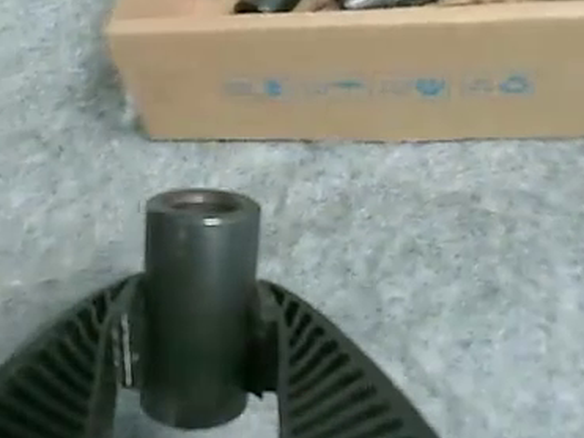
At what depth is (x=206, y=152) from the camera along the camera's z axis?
227mm

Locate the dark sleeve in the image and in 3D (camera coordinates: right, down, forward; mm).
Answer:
(202, 259), at (-13, 6, 107)

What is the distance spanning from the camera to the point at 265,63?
194 mm

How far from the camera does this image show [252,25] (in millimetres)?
184

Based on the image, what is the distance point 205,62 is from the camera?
0.195 meters

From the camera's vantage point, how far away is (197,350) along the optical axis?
110mm

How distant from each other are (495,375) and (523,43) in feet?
0.269

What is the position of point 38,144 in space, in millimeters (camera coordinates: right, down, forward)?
(-88, -26, 239)

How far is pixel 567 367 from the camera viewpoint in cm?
17.8

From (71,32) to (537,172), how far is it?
6.98 inches

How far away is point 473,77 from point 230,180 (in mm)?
77

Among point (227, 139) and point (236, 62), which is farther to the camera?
point (227, 139)

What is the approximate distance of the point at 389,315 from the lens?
0.190 meters

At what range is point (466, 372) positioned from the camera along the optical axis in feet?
0.591

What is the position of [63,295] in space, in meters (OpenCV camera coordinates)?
(-0.067, 0.022, 0.205)

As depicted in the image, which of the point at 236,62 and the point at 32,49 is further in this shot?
the point at 32,49

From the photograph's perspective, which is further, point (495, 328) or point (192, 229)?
point (495, 328)
